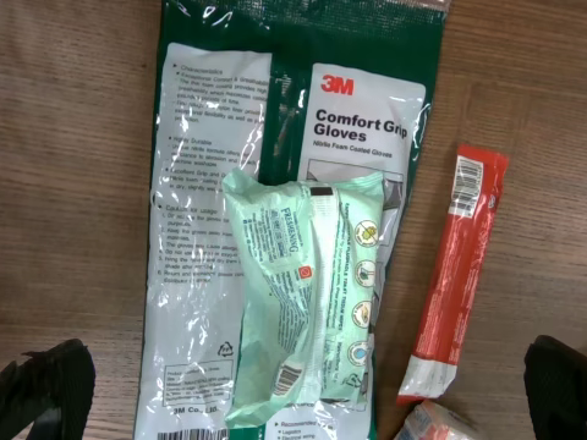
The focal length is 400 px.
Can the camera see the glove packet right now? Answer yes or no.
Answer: yes
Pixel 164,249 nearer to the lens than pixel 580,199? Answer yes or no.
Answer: yes
